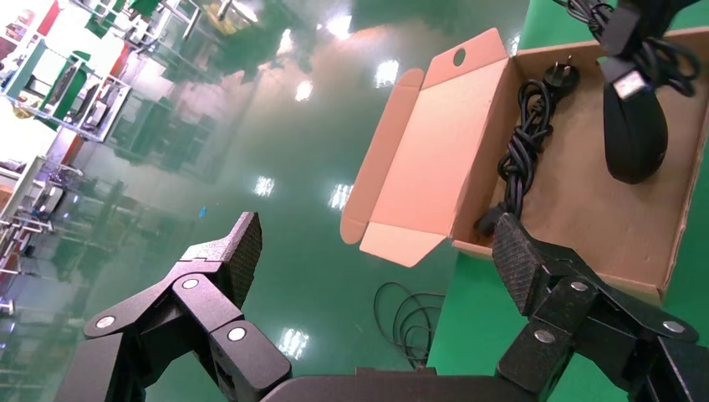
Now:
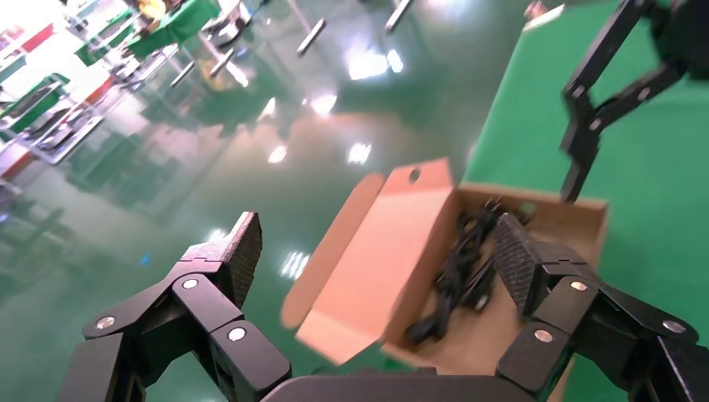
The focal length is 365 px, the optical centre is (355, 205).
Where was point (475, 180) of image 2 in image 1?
[533, 45]
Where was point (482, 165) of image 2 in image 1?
[540, 26]
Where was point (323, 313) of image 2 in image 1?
[382, 224]
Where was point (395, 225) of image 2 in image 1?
[446, 118]
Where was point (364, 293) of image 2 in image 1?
[423, 195]
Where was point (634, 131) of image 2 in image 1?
out of view
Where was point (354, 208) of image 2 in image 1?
[396, 111]
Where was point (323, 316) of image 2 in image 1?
[383, 226]
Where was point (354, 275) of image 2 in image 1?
[409, 179]
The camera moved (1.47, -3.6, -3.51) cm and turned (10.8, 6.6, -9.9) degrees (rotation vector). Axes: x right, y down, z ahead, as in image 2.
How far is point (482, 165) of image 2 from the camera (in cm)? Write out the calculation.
In image 1: (540, 26)
Lens distortion: small
Corrected for the turn = (540, 26) rotated by (-10.8, -6.6, 9.9) degrees = (500, 138)
Disparity in y = 138 - 165 = -27 px
Pixels from centre = 138 - 205 = -67 px
Depth = (focal length * move down - pixels from centre * move ahead) / disparity = (365 * (-3.6) - (-67) * (-3.51)) / (-27) = (-1314 - 235.17) / (-27) = -1549.17 / (-27) = 57.4 cm
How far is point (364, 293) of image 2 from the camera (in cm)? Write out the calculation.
In image 1: (423, 195)
Lens distortion: small
Corrected for the turn = (423, 195) rotated by (-10.8, -6.6, 9.9) degrees = (376, 272)
Disparity in y = 272 - 293 = -21 px
Pixels from centre = 272 - 205 = 67 px
Depth = (focal length * move down - pixels from centre * move ahead) / disparity = (365 * (-3.6) - 67 * (-3.51)) / (-21) = (-1314 - (-235.17)) / (-21) = -1078.83 / (-21) = 51.4 cm
